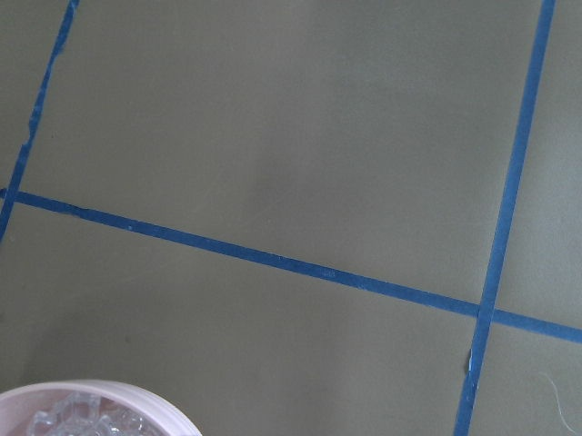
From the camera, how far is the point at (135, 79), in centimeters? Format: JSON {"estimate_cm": 36.3}
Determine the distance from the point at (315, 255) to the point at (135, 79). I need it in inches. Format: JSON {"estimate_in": 8.5}
